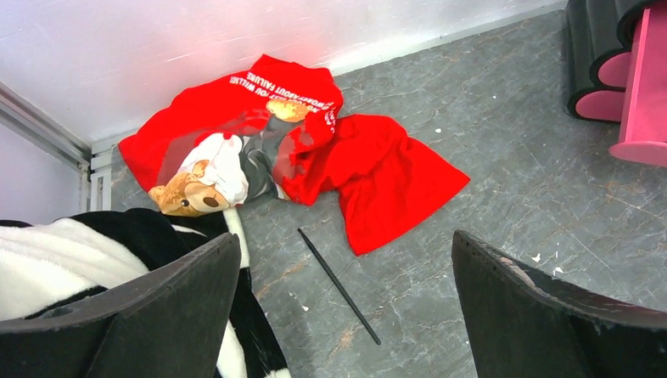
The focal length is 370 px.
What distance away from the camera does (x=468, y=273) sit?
125mm

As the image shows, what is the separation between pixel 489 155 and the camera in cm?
46.7

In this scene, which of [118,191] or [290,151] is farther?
[118,191]

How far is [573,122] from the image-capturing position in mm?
471

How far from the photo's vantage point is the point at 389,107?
0.526 meters

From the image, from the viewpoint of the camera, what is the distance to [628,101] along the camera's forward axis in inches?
12.66

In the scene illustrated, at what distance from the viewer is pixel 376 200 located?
0.455 m

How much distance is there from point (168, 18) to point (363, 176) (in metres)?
0.310

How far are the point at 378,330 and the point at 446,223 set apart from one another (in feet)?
0.483

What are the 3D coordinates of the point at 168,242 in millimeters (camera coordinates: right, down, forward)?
(-131, 43, 297)

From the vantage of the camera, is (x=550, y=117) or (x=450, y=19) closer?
(x=550, y=117)

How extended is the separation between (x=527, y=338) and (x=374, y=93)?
1.607 ft

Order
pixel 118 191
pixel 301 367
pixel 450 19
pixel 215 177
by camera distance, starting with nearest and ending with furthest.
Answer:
pixel 301 367
pixel 215 177
pixel 118 191
pixel 450 19

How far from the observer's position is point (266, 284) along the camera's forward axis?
43.6cm

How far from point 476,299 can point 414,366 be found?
29.7 cm

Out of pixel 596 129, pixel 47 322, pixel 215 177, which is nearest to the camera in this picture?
pixel 47 322

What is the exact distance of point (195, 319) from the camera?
10.6 cm

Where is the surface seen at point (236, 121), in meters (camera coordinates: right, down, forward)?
(-0.127, -0.089, 0.489)

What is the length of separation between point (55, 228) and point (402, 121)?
1.318ft

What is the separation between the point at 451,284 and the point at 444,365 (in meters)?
0.084

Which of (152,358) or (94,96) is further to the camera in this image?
(94,96)

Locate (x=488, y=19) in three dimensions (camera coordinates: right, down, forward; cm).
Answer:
(24.6, -26.8, 57.3)

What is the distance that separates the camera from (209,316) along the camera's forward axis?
0.116m
